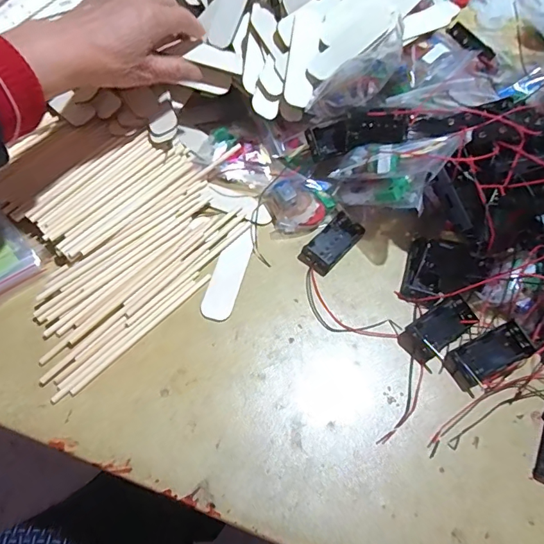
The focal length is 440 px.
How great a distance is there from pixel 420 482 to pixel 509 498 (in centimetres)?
6.8

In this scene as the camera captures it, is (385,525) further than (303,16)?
No

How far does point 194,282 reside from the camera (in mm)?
392

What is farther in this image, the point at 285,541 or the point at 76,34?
the point at 76,34

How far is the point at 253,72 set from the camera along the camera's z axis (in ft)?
1.45

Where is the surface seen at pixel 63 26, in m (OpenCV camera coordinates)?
(-0.165, -0.192, 0.354)

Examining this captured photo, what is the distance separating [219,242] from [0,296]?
19.6 cm

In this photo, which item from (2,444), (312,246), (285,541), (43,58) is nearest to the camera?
(285,541)

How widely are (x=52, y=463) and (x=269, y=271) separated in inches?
35.20

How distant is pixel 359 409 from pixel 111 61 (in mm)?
342

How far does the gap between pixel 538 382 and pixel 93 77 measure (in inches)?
17.54

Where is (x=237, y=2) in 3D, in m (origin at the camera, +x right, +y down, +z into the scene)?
(-0.035, -0.264, 0.456)

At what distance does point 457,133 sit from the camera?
16.04 inches

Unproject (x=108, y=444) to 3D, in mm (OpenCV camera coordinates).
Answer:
(-123, 130, 316)

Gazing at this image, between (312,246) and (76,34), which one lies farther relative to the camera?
(312,246)

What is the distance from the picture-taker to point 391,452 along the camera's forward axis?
0.34 m

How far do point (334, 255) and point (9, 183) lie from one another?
31.1cm

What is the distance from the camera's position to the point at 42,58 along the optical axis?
12.96 inches

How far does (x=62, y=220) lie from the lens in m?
0.39

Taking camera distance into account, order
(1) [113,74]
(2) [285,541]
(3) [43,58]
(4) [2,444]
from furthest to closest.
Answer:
(4) [2,444] > (1) [113,74] > (3) [43,58] > (2) [285,541]

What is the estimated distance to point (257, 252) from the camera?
0.42 metres

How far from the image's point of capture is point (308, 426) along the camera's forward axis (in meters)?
0.34

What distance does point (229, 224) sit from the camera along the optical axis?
0.43 m
